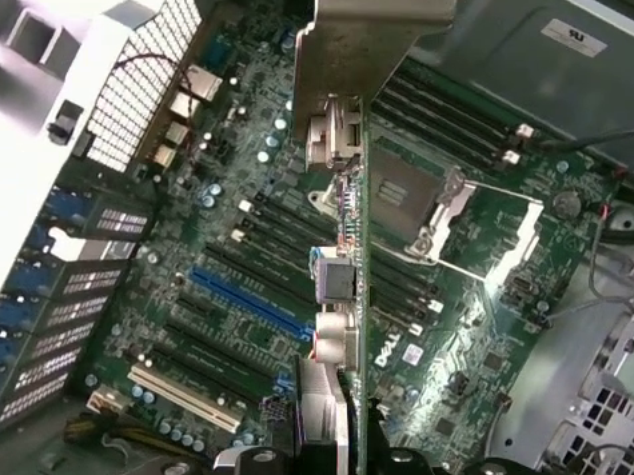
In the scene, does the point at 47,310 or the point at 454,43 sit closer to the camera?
the point at 47,310

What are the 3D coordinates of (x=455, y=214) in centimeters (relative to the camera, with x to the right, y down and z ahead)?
(9.5, -1.6, 36.8)

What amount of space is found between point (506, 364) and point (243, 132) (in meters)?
0.25

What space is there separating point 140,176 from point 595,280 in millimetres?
337

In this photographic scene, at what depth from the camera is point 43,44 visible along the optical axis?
369mm

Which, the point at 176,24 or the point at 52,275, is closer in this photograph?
the point at 52,275

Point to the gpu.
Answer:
(350, 272)

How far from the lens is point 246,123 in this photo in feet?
1.24

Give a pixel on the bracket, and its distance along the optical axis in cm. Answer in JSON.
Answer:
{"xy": [369, 18], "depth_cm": 9.1}

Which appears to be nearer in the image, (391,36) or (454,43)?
(391,36)

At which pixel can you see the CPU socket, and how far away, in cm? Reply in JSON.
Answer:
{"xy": [429, 203], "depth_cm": 37.9}

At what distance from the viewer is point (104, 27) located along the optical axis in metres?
0.23

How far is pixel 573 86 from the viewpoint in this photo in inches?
12.58

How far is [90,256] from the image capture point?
0.963ft

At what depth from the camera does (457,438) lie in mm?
377

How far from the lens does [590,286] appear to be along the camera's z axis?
367mm

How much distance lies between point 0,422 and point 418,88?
0.34m

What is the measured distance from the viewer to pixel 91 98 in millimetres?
228

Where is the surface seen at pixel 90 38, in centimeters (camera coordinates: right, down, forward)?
(-9.9, -8.7, 22.8)

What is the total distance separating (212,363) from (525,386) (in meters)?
0.23
